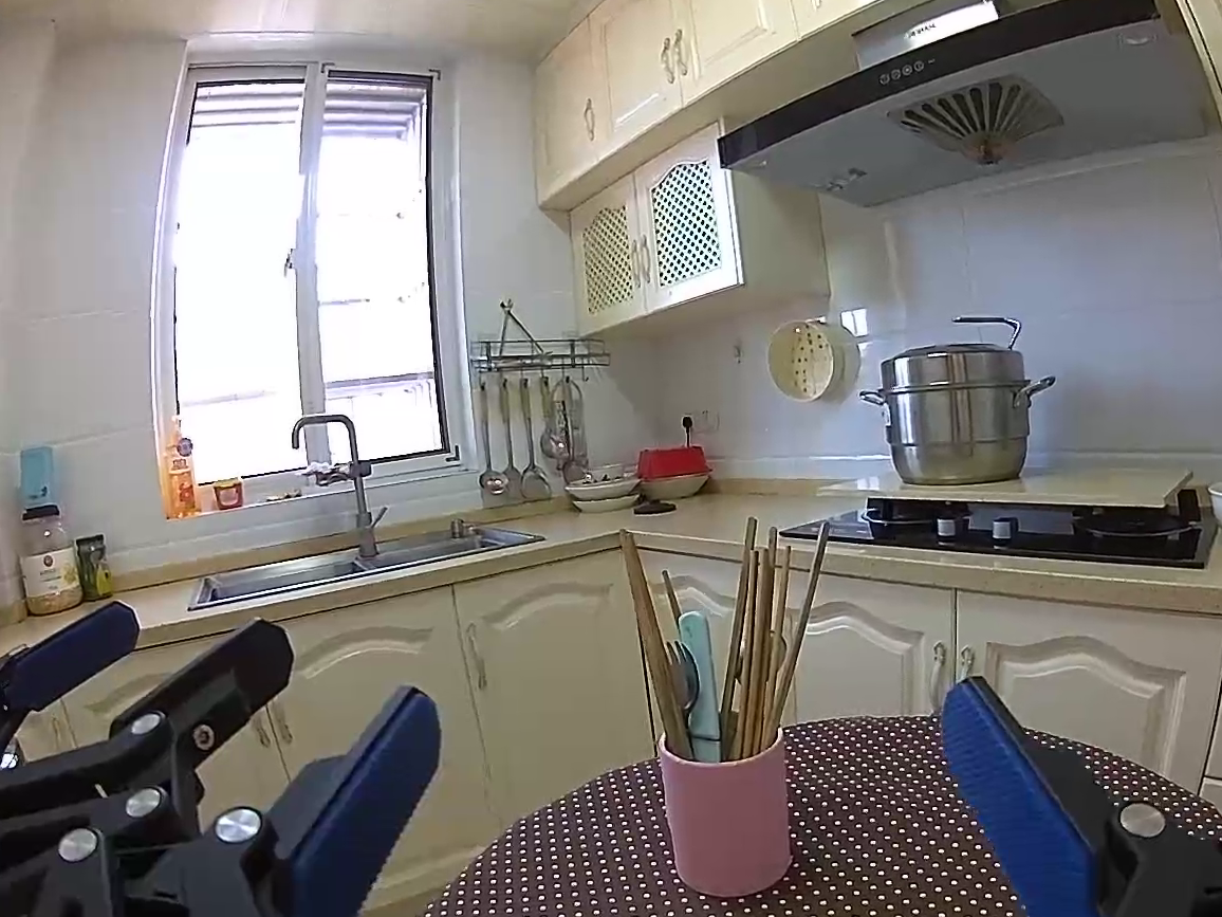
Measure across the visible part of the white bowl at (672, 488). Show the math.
Actual size ≈ 19.1 cm
Opposite edges: (642, 493), (706, 482)
Apparent size = √((706 - 642)² + (493 - 482)²) = 65 px
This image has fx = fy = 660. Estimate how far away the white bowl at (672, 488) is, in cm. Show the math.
Depth = focal length × actual size / apparent size = 660 × 19.1 / 65 = 193.9 cm
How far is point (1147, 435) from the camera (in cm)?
102.2
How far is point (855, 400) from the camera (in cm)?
157.1
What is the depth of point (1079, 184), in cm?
101.5
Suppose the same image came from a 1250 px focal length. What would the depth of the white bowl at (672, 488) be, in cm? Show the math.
Depth = focal length × actual size / apparent size = 1250 × 19.1 / 65 = 367.3 cm
